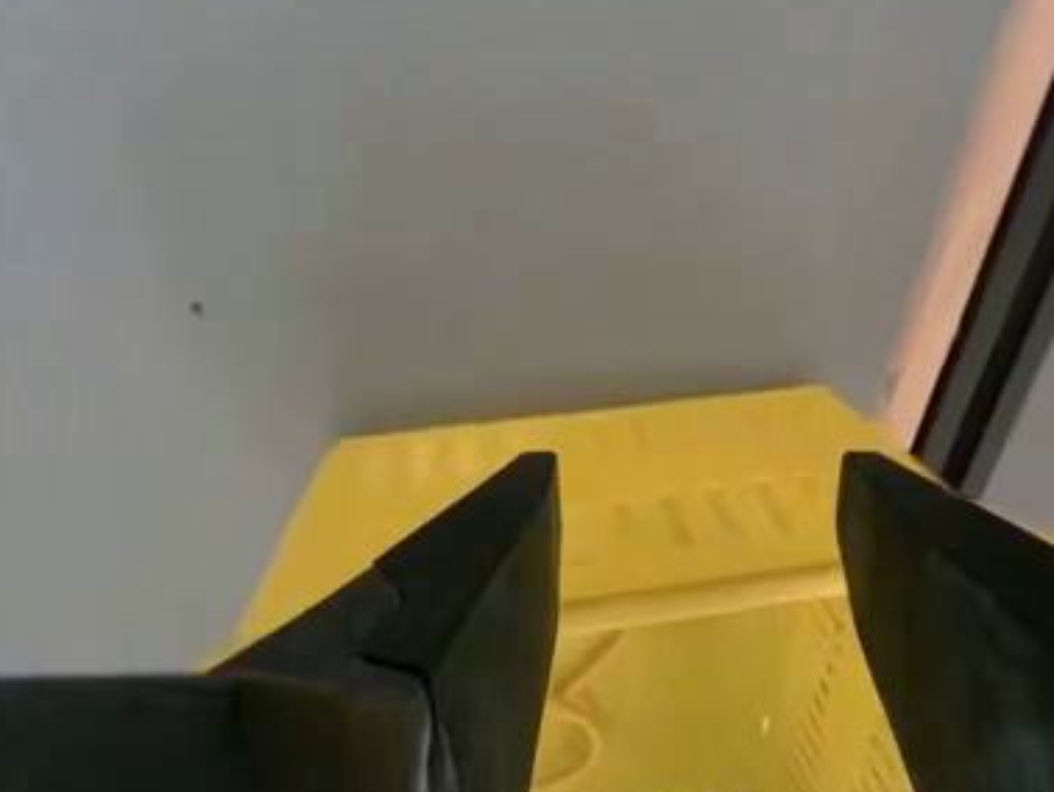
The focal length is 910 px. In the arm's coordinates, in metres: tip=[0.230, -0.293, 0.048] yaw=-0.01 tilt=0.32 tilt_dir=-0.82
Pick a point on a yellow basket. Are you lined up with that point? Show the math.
Yellow basket: at (665, 525)
Going straight down, the gripper lands at: (610, 293)
Offset right in the picture ≈ -0.002 m
Offset up in the picture ≈ -0.015 m
Picture right, in the arm's axes = (cos(yaw), sin(yaw)) = (cos(-0.01), sin(-0.01)) = (1.000, -0.010)
Picture up, in the arm's axes = (-sin(yaw), cos(yaw)) = (0.010, 1.000)
Move = offset right · picture right + offset up · picture up = -0.002 · (1.000, -0.010) + (-0.015) · (0.010, 1.000) = (-0.002, -0.015) m
New position = tip + move = (0.230, -0.293) + (-0.002, -0.015) = (0.228, -0.308) m
Length of the move = √((-0.002)² + (-0.015)²) = 0.015 m
Lined up (within 0.02 m)? 0.015 < 0.02, so yes
